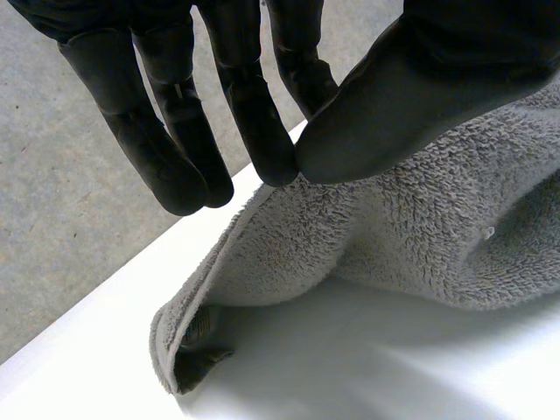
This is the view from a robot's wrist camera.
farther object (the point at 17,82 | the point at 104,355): the point at 17,82
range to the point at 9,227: 56.6 cm
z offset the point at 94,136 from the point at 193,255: 10.9 cm
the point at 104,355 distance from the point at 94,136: 39.6 cm
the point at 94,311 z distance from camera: 54.6 cm
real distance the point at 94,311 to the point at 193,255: 19.6 cm
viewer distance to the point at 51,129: 58.4 cm
